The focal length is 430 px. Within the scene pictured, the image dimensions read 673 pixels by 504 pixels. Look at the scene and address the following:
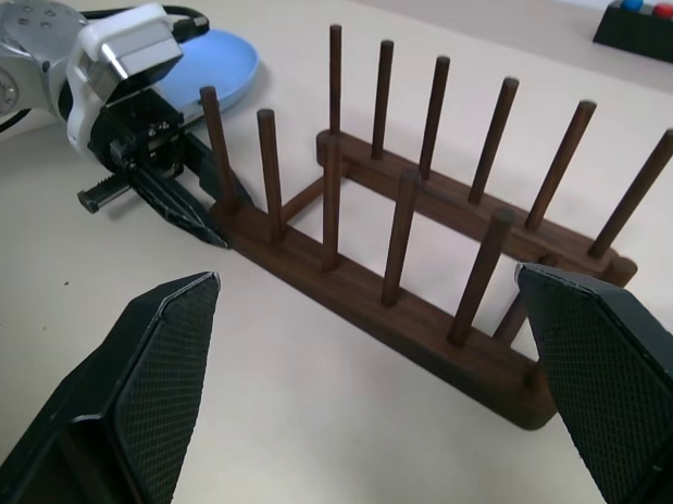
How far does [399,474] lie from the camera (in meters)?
0.18

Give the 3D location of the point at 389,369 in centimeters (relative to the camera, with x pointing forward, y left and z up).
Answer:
(21.5, -2.7, -5.9)

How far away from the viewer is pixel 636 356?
0.07 m

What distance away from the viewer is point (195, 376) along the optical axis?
0.280 feet

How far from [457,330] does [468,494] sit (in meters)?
0.07

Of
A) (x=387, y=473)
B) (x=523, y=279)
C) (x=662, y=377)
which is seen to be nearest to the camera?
(x=662, y=377)

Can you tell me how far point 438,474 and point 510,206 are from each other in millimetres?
179

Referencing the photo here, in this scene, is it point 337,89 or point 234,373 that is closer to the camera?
point 234,373

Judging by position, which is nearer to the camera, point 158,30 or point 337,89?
point 158,30

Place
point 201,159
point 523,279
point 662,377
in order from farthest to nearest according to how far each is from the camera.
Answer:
point 201,159 > point 523,279 > point 662,377

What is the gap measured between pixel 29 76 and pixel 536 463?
353mm

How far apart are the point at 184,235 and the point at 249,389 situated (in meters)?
0.12

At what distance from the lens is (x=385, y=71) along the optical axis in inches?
10.82

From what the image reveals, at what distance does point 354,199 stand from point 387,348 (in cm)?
12.4

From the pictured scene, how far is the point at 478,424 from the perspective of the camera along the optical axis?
0.20 meters

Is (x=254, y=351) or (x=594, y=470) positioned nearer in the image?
(x=594, y=470)

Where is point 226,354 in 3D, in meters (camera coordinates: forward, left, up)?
(0.220, 0.057, -0.053)

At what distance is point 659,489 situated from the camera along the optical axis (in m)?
0.06

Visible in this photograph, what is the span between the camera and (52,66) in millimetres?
254

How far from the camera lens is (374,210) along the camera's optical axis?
0.30m

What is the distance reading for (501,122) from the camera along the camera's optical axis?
24.9cm

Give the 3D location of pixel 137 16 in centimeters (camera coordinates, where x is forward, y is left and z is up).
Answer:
(20.7, 9.8, 11.6)

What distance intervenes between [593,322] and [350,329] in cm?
16.3
